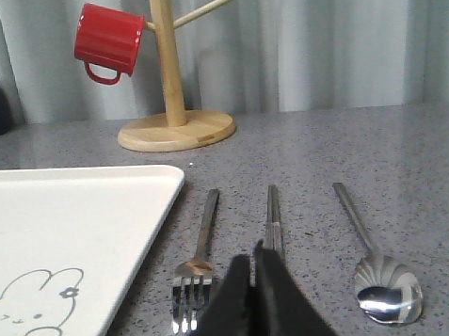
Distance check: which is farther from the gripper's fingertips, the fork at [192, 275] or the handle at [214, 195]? handle
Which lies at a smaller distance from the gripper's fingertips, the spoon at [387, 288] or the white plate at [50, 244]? spoon
